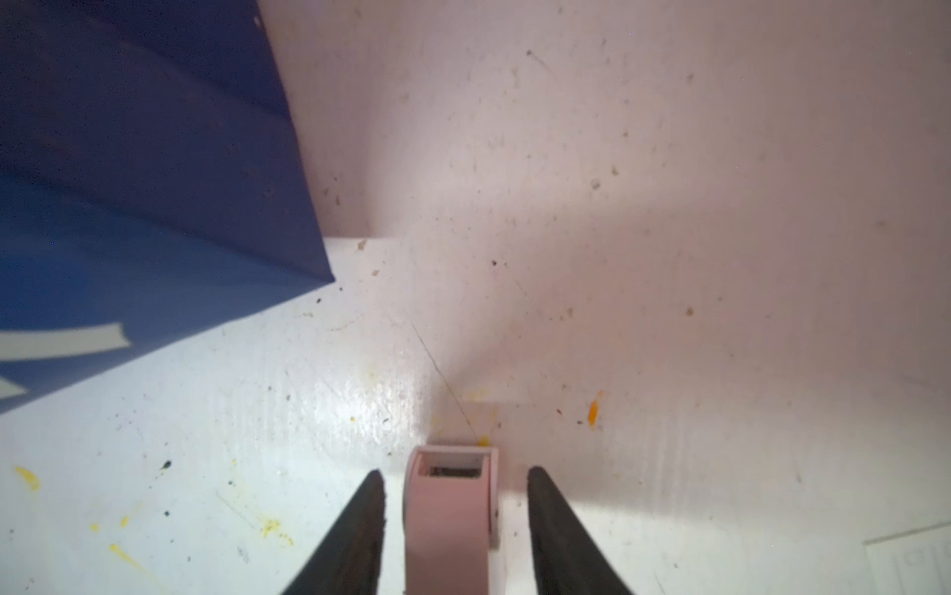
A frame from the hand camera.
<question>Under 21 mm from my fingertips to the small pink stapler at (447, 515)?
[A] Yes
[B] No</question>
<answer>[A] Yes</answer>
